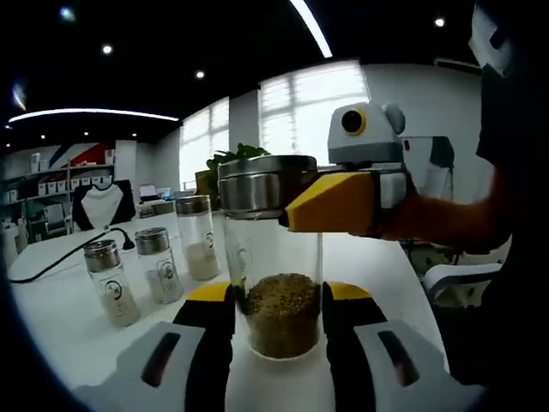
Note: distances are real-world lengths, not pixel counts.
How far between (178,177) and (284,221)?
4.498 m

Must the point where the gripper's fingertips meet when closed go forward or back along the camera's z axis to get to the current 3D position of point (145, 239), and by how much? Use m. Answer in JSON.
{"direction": "forward", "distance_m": 0.031}

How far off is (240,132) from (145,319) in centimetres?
306.3

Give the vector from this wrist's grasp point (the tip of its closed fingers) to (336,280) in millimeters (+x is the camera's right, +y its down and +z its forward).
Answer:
(79, 51, 96)

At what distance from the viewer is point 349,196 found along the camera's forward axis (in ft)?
0.226

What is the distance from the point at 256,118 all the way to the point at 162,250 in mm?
2893

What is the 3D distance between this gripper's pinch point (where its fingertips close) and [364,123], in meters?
0.146

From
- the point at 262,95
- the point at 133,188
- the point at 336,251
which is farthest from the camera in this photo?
the point at 133,188

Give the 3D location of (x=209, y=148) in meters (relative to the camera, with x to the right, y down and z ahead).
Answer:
(-1.397, -1.128, 3.267)

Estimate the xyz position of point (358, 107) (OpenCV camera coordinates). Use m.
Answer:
(0.072, -0.090, 0.138)

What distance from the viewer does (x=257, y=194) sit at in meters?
0.074

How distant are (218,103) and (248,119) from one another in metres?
1.007

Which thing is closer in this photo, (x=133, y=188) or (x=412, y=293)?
(x=412, y=293)

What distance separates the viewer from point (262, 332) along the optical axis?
83 millimetres

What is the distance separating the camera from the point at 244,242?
8.0 centimetres

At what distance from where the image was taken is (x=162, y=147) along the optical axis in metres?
4.086

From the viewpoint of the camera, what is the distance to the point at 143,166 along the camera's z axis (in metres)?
3.993

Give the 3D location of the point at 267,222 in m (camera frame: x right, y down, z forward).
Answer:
(-0.005, 0.008, 0.076)

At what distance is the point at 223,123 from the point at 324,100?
6.249ft

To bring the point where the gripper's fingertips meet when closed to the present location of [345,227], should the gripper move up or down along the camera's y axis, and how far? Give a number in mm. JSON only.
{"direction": "up", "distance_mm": 41}

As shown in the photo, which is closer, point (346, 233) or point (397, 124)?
point (397, 124)

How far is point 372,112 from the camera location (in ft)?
0.430

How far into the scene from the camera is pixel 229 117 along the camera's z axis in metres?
2.907

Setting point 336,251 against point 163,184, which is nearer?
point 336,251

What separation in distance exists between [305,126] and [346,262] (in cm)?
242.6

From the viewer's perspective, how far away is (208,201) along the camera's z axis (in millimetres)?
247

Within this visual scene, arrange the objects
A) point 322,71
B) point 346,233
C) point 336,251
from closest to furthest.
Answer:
point 336,251 → point 346,233 → point 322,71
